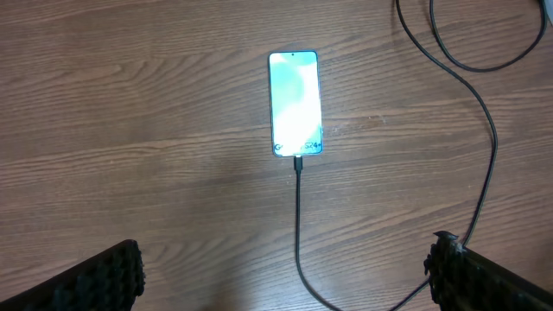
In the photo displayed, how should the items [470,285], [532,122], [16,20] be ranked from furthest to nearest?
[532,122]
[16,20]
[470,285]

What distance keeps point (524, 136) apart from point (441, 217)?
187mm

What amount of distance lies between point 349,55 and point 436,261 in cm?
39.9

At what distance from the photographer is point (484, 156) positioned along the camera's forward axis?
0.446m

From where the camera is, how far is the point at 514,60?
17.51 inches

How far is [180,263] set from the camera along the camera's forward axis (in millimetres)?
431

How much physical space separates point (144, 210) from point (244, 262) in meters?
0.172

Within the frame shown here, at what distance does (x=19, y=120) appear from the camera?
0.418 meters

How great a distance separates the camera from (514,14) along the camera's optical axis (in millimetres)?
445

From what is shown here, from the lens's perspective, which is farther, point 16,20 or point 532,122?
point 532,122

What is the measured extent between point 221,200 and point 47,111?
0.294 metres

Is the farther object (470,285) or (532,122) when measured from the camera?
(532,122)

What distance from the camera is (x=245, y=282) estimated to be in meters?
0.435

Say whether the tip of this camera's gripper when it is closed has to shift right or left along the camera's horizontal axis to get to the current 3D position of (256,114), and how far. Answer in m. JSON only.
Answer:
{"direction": "left", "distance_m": 0.031}

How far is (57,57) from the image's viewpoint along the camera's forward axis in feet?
1.375

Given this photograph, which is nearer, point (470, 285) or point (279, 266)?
point (470, 285)

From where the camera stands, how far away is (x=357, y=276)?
17.34 inches

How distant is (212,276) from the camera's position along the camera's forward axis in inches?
17.04

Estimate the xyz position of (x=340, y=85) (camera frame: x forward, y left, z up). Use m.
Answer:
(0.435, -0.097, 0.110)

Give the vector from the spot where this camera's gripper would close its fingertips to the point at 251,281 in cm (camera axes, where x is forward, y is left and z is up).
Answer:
(34.0, 3.8, -16.0)

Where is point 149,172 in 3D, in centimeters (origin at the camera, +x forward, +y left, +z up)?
(42.7, 19.4, -2.4)

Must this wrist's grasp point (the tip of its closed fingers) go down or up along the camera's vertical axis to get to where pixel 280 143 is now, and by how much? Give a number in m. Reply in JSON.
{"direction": "up", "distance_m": 0.052}

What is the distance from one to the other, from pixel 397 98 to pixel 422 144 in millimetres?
83

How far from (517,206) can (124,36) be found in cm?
67.2

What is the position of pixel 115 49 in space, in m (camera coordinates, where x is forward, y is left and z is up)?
(0.422, 0.245, 0.162)

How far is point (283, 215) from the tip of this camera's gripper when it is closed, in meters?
0.345

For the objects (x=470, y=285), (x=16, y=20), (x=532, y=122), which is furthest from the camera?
(x=532, y=122)
